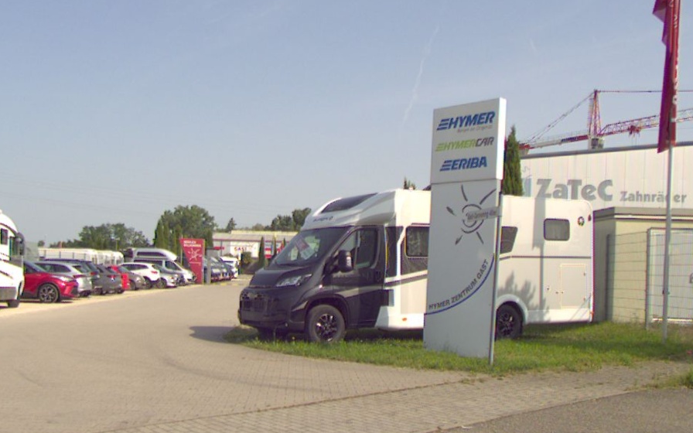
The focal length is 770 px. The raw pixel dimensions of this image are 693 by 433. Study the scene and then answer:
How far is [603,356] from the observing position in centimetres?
1215

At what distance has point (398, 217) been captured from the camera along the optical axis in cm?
1377

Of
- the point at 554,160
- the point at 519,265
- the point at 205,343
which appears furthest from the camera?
the point at 554,160

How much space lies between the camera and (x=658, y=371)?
10551 mm

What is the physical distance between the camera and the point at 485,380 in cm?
959

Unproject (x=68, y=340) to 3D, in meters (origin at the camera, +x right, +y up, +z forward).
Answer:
(-4.60, -1.96, 12.18)

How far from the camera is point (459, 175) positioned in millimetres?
12962

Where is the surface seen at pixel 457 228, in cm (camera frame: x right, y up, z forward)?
(179, -21, 1292)

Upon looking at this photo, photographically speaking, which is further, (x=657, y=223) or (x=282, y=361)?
(x=657, y=223)

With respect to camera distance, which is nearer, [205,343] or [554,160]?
[205,343]

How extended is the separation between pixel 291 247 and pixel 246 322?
5.15ft

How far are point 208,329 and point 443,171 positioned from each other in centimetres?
593

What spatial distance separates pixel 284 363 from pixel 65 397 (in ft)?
12.1

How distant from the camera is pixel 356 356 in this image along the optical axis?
1117 centimetres

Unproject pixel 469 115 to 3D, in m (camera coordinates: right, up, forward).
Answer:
(1.94, 1.55, 12.91)

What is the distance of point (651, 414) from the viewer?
26.1 ft

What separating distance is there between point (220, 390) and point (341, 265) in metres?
5.22

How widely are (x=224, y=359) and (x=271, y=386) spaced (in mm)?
2368

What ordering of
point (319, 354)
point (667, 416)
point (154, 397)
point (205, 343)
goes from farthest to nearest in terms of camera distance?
point (205, 343) > point (319, 354) > point (667, 416) > point (154, 397)

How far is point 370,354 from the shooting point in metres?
11.1

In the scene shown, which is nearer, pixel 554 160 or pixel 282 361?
pixel 282 361

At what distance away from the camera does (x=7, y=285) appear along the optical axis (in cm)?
2108

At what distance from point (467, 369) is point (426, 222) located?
165 inches
